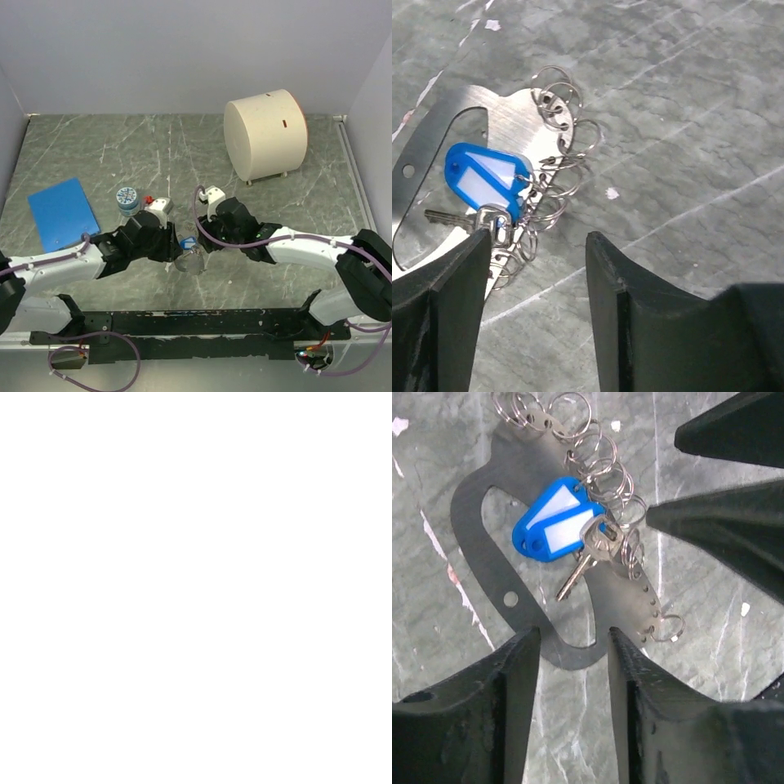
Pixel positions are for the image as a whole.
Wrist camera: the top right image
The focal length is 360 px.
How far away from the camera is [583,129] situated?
186 millimetres

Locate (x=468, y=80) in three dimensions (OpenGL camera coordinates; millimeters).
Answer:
(-66, 64, -189)

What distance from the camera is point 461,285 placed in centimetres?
9.8

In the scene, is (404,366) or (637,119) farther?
(637,119)

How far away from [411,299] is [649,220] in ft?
0.435

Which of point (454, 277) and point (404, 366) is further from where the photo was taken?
point (454, 277)

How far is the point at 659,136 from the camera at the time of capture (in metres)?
0.185

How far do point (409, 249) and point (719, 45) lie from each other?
0.649ft

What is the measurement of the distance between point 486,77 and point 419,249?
0.103 m

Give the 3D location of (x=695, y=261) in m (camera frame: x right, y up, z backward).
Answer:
(0.054, -0.033, -0.186)

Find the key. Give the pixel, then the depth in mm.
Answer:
(444,218), 191 mm

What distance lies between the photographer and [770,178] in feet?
0.599

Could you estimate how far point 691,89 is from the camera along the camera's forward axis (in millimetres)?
183

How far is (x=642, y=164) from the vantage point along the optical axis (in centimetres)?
18.5

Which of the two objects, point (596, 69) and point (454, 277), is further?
point (596, 69)

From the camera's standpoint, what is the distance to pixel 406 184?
0.192 m

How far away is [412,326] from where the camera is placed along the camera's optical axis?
65mm

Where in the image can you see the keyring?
(436, 130)

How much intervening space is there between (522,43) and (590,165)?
7.5cm
